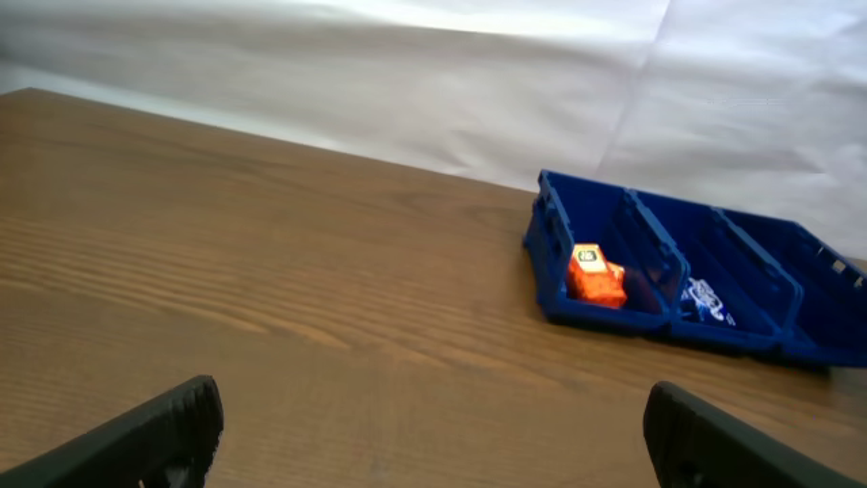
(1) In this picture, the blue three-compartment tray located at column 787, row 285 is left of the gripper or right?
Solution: right
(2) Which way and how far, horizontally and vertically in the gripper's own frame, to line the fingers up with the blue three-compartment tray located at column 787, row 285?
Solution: 28.9 centimetres to the right and 11.9 centimetres down
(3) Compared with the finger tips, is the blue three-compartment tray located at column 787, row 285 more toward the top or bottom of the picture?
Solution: top
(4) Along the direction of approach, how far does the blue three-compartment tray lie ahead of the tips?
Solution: 26.0 centimetres
